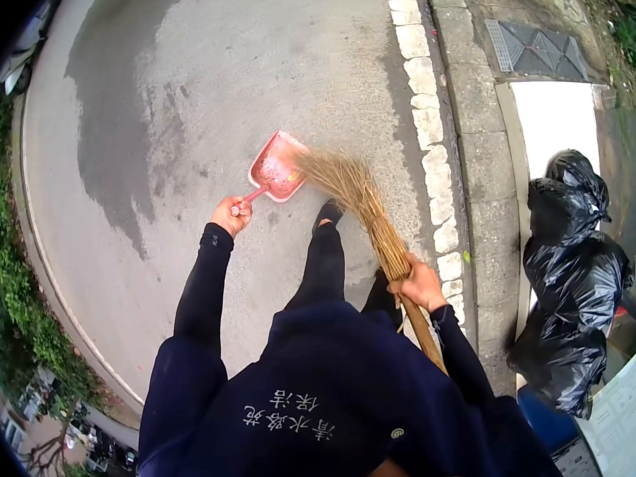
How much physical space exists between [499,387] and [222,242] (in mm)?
3099

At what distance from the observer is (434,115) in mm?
1031

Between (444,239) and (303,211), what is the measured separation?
76.4cm

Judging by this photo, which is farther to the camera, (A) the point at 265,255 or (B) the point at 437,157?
(A) the point at 265,255

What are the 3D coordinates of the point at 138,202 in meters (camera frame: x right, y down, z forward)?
(-1.164, -0.243, 1.343)

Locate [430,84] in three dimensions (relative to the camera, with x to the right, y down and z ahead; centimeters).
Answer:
(51.0, -74.9, 97.7)

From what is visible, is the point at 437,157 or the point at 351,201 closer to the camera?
the point at 351,201

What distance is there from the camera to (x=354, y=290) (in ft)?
4.569

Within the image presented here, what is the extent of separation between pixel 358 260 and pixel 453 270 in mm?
562

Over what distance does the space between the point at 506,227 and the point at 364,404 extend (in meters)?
1.370

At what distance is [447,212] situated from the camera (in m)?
1.196

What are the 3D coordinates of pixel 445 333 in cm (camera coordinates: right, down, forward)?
(22.6, 17.1, 39.6)

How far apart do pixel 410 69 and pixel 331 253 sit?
3.165 feet

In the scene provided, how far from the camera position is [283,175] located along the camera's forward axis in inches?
46.36

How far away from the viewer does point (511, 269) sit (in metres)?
1.232

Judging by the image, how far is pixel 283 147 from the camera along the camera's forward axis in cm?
113.8

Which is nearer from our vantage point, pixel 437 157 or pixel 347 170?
pixel 347 170

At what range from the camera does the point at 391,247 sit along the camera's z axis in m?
0.584

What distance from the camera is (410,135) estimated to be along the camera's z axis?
1.093 metres

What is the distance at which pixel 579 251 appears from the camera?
0.806m

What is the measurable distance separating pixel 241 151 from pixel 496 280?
1.606 metres
